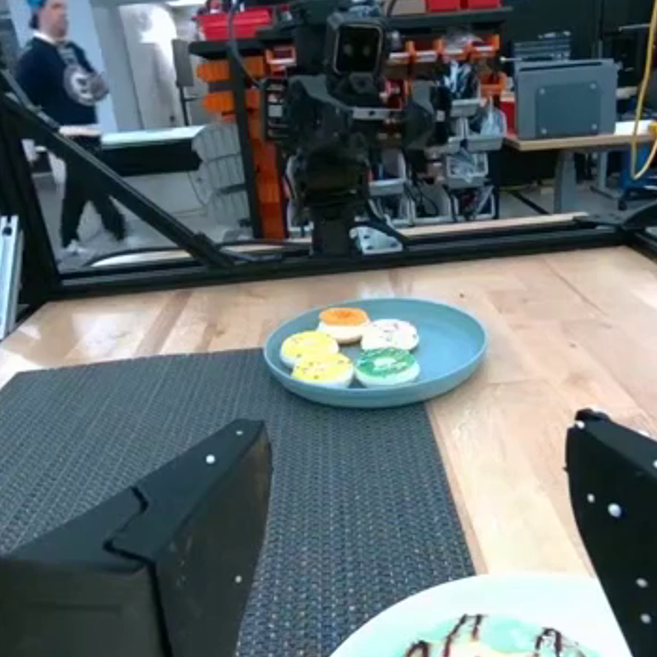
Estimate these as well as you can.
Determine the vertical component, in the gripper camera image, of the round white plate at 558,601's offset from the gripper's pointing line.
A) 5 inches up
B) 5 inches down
B)

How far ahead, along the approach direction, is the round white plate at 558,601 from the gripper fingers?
4 inches

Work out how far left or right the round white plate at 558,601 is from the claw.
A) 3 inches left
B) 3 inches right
B)

